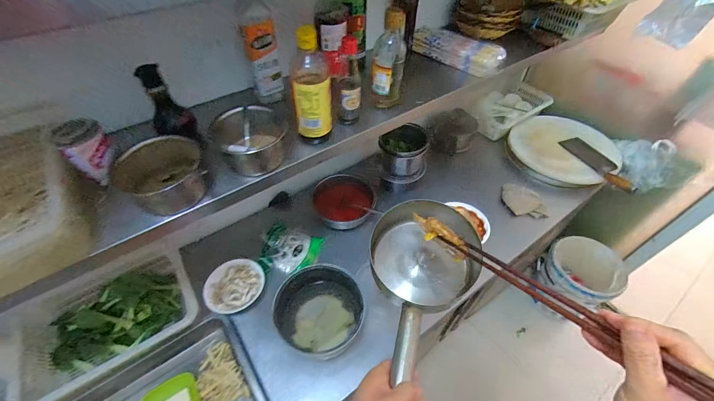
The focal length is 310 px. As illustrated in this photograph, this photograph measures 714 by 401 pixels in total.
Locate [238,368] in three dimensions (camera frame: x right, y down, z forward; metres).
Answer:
(-0.263, 0.375, 0.686)

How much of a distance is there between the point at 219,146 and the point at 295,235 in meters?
0.39

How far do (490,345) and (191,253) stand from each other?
1.21 metres

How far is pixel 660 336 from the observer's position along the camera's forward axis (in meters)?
0.25

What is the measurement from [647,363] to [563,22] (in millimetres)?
979

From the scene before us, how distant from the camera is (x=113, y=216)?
526 millimetres

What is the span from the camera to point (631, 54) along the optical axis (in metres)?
1.12

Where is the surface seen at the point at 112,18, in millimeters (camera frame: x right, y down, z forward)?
(-391, -290, 492)

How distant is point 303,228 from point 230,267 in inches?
8.64

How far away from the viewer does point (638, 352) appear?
0.25 meters

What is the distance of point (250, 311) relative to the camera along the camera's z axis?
77.4cm

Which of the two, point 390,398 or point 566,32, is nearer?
point 390,398

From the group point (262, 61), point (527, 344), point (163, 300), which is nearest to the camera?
point (262, 61)

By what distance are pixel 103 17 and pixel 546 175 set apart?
1.21 meters

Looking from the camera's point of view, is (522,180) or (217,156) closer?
(217,156)

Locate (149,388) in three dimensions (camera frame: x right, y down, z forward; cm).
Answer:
(-44.9, 40.7, 66.7)

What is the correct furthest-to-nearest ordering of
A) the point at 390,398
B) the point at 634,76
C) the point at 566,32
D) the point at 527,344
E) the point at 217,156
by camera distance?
the point at 527,344 > the point at 634,76 > the point at 566,32 > the point at 217,156 > the point at 390,398

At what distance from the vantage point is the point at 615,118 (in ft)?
4.16

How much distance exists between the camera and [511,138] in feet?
3.77

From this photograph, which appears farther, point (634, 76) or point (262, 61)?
point (634, 76)

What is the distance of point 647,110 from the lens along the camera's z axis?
113.1 cm

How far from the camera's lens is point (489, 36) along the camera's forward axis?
2.941 feet

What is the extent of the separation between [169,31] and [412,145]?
67.9 centimetres
